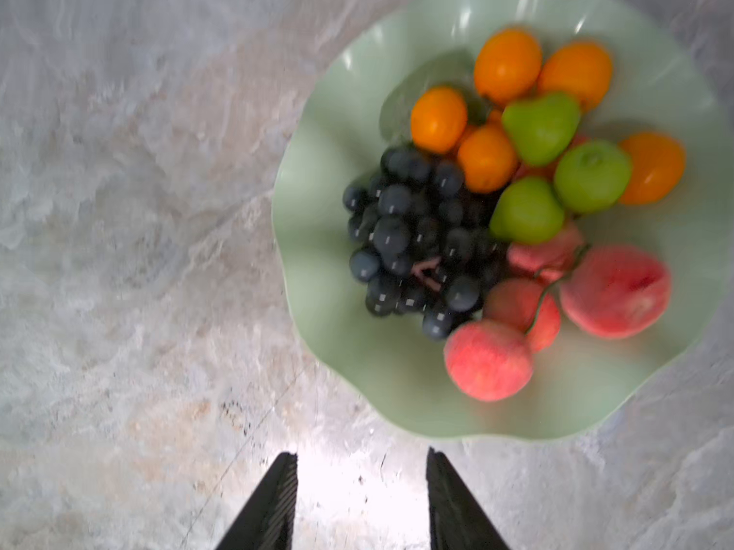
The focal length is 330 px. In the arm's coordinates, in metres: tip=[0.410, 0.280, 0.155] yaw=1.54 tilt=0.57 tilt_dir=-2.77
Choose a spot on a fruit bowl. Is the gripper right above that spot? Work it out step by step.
Fruit bowl: at (333, 324)
Spot straight below the gripper: (395, 387)
Gap right in the image ≈ -0.040 m
Gap up in the image ≈ 0.032 m
Image right, in the arm's axes = (cos(yaw), sin(yaw)) = (cos(1.54), sin(1.54)) = (0.031, 1.000)
Image up, in the arm's axes = (-sin(yaw), cos(yaw)) = (-1.000, 0.031)
Move = gap right × image right + gap up × image up = -0.040 × (0.031, 1.000) + 0.032 × (-1.000, 0.031) = (-0.033, -0.039) m
Goal = tip + move = (0.410, 0.280) + (-0.033, -0.039) = (0.377, 0.241) m
Distance to move = √((-0.033)² + (-0.039)²) = 0.051 m
Lined up (within 0.02 m)? 0.051 ≥ 0.02, so no
